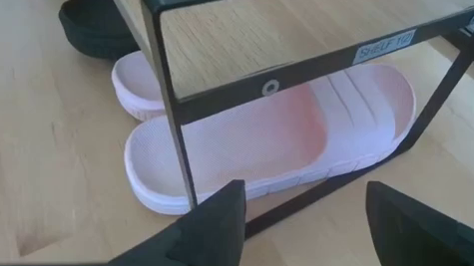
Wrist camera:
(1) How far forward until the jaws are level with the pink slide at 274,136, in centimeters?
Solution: 15.0 cm
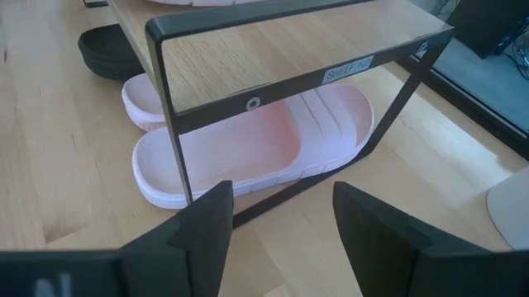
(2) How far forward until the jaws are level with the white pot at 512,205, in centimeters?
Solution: 12.2 cm
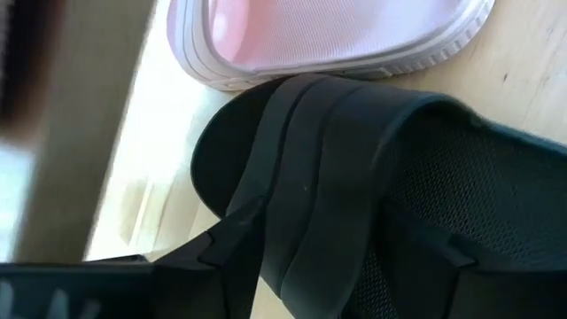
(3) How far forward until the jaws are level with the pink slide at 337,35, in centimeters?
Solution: 10.7 cm
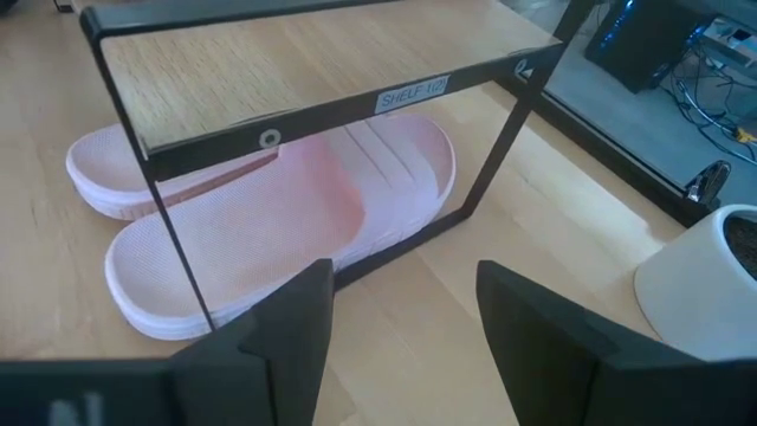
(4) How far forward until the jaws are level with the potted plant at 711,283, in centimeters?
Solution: 10.9 cm
